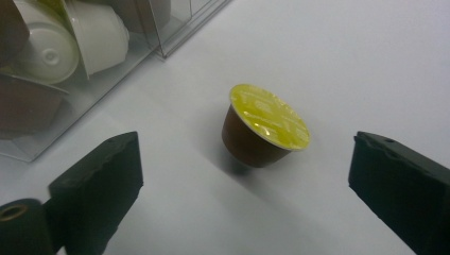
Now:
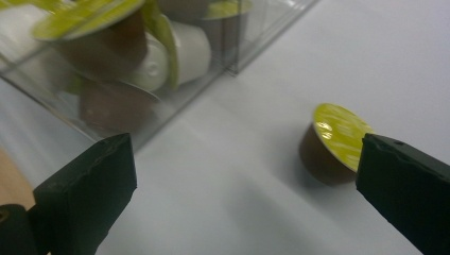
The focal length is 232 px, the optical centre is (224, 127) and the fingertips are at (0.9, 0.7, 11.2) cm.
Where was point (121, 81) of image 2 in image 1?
[5, 74]
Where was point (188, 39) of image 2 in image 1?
[92, 21]
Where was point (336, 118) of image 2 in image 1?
[254, 96]
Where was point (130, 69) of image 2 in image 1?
[8, 59]
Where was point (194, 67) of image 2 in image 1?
[107, 53]
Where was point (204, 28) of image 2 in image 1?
[115, 7]
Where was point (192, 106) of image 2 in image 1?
[114, 96]
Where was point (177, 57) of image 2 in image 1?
[78, 43]
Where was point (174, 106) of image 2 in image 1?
[94, 96]
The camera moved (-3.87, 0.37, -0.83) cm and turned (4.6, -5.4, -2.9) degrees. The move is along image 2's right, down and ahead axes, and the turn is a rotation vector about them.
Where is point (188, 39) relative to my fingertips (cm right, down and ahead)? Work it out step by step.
Same point in image 1: (92, 21)
Lens distortion: small
With the camera's turn undone = (92, 21) rotated by (-4.6, 5.4, 2.9) degrees = (128, 41)
Parallax in x = 128 - 188 = -60 px
Pixels from centre = 128 - 224 = -96 px
Depth = (focal length × move right - pixels from centre × move ahead) / parallax = (232 × (-3.87) - (-96) × (-0.83)) / (-60) = (-897.84 - 79.68) / (-60) = -977.52 / (-60) = 16.3 cm
Right of the camera = (x - centre x) × depth / focal length = (188 - 224) × 16.3 / 232 = -2.5 cm
Down from the camera = (y - centre y) × depth / focal length = (39 - 127) × 16.3 / 232 = -6.2 cm
Offset = (right, down, depth) - fingertips = (-2.5, -6.2, 16.3) - (0.9, 0.7, 11.2) = (-3.4, -6.9, 5.1) cm
If I closed now, would that point be between the fingertips? no
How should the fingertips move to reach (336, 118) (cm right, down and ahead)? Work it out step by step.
Same point in image 1: (254, 96)
Lens distortion: small
With the camera's turn undone = (254, 96) rotated by (-4.6, 5.4, 2.9) degrees = (277, 117)
Parallax in x = 277 - 336 = -59 px
Pixels from centre = 277 - 224 = 53 px
Depth = (focal length × move right - pixels from centre × move ahead) / parallax = (232 × (-3.87) - 53 × (-0.83)) / (-59) = (-897.84 - (-43.99)) / (-59) = -853.85 / (-59) = 14.5 cm
Right of the camera = (x - centre x) × depth / focal length = (336 - 224) × 14.5 / 232 = 7.0 cm
Down from the camera = (y - centre y) × depth / focal length = (118 - 127) × 14.5 / 232 = -0.6 cm
Offset = (right, down, depth) - fingertips = (7.0, -0.6, 14.5) - (0.9, 0.7, 11.2) = (6.1, -1.3, 3.3) cm
If I closed now, would that point be between the fingertips? no
